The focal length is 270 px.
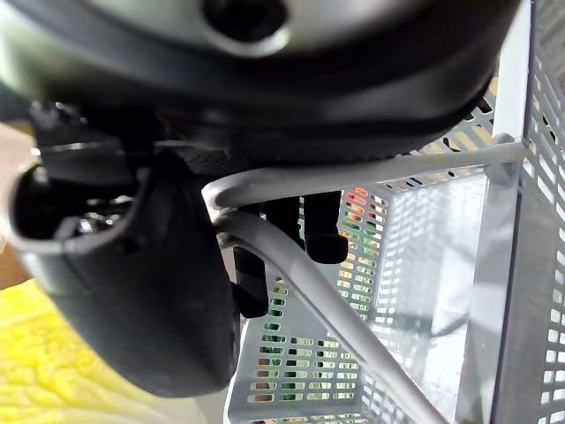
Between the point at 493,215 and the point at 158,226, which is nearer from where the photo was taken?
the point at 158,226

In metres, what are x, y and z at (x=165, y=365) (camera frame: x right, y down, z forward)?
(-0.031, 0.038, 0.069)

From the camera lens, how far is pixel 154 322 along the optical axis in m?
0.060

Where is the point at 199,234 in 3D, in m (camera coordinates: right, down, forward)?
(-0.021, 0.004, 0.062)

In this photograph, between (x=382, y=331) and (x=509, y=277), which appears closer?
(x=509, y=277)

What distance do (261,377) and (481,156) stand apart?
26.3 cm

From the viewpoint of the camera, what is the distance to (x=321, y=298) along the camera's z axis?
91 mm

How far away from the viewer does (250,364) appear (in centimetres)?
26.2

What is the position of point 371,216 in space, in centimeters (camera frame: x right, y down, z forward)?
(11.4, 0.1, 36.5)

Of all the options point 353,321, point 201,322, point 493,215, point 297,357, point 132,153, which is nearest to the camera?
point 132,153

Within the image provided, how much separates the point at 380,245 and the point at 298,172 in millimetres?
316

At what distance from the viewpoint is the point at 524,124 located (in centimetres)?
13.3

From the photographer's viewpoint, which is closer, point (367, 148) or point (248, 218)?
point (367, 148)

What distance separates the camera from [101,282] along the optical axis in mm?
50

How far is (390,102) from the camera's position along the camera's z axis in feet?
0.162

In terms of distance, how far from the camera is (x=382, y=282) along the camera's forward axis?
1.159 feet

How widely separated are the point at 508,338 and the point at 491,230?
51mm

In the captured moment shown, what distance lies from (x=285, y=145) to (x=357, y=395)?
1.177 ft

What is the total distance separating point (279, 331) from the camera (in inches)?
11.25

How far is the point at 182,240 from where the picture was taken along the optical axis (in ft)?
0.187

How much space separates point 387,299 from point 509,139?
0.246m

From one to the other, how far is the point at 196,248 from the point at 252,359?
0.799 ft

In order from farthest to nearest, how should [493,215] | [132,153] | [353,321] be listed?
[493,215], [353,321], [132,153]
